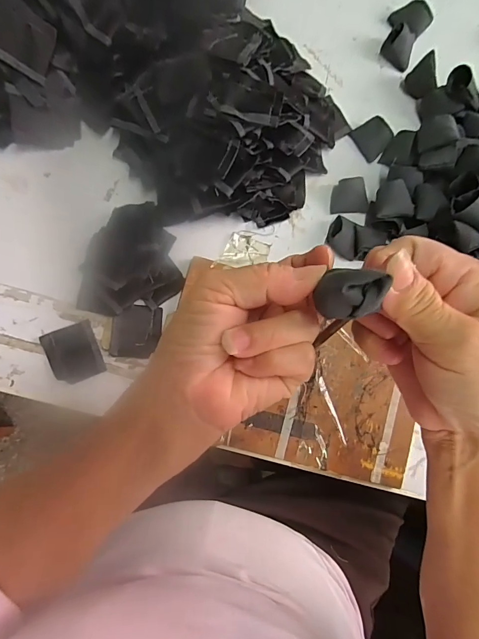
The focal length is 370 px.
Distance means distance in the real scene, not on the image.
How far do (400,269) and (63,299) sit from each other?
334 millimetres

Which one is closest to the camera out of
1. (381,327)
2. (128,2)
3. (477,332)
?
(477,332)

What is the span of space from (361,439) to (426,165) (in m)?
0.30

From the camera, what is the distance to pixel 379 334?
0.20m

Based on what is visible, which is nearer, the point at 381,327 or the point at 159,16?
the point at 381,327

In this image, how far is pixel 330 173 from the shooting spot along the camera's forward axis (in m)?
0.45

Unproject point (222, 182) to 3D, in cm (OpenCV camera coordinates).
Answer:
(-1.4, -12.5, 38.0)

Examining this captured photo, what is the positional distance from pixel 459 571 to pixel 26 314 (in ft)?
1.38

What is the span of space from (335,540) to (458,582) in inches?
8.42

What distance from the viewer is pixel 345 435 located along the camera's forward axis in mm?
368

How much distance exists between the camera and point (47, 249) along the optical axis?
0.40 meters

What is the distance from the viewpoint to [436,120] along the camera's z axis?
42.7cm

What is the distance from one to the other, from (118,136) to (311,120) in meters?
0.21

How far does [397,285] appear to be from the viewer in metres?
0.17

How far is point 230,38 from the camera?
407 millimetres

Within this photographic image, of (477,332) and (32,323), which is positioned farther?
(32,323)

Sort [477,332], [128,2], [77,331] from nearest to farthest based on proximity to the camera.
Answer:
[477,332] → [77,331] → [128,2]

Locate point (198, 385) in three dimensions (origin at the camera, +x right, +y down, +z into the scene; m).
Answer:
(-0.019, 0.033, 0.175)

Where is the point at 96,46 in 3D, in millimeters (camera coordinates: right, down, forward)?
(-138, -260, 421)

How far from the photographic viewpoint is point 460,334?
0.15 m

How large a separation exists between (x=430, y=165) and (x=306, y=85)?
15.7 cm

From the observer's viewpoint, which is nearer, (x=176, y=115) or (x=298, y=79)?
(x=176, y=115)

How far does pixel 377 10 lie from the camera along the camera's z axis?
52.0 centimetres
